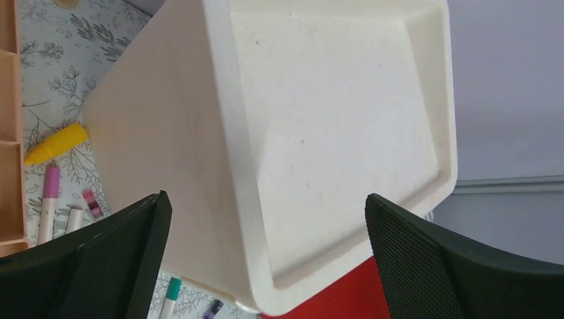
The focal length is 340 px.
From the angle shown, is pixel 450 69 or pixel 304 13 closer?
pixel 304 13

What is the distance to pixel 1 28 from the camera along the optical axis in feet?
1.02

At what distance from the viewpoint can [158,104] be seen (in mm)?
210

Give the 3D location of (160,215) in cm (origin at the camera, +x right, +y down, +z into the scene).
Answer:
(-4.9, 2.2, 13.4)

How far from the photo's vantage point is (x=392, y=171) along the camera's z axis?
0.29m

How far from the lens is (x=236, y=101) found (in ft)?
0.54

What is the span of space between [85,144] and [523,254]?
2.756ft

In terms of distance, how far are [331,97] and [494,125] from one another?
1.413ft

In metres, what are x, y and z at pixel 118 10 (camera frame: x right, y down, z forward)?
(-0.195, -0.177, 0.392)

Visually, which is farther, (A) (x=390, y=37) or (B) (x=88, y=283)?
(A) (x=390, y=37)

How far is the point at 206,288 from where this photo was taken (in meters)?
0.22

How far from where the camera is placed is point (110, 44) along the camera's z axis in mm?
382

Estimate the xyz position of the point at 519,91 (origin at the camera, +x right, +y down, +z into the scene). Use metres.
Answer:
(0.313, -0.090, 0.453)

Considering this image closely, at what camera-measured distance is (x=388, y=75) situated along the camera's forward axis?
30.5 centimetres

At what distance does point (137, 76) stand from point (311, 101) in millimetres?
121

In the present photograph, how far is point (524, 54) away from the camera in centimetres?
38.5

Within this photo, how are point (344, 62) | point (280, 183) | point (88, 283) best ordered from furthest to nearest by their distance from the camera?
1. point (344, 62)
2. point (280, 183)
3. point (88, 283)

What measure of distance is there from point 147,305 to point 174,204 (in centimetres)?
10.6

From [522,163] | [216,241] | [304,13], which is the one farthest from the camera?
[522,163]

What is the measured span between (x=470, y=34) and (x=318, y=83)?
0.756 ft

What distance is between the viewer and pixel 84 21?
1.202 feet

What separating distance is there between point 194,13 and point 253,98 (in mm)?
63

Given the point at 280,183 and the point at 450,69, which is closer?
the point at 280,183
